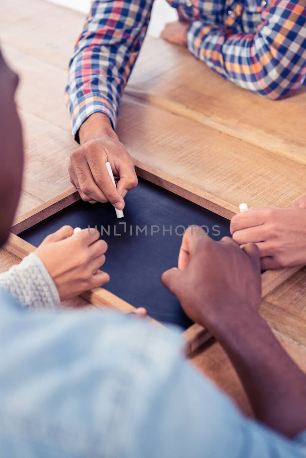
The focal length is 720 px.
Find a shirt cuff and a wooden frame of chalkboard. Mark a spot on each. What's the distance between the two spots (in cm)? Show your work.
Shirt cuff: at (89, 110), depth ≈ 114.4 cm
Wooden frame of chalkboard: at (165, 183), depth ≈ 102.6 cm
Offset across the image ≈ 17.4 cm
Depth offset = 114.4 - 102.6 = 11.8 cm
Distance = √(offset across the image² + depth offset²) = √(17.4² + 11.8²) = 21.0 cm
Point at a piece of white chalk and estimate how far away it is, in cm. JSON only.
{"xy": [113, 179], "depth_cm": 99.6}
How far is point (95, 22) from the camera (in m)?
1.283
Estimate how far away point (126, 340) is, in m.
0.584
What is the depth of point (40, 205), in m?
0.986
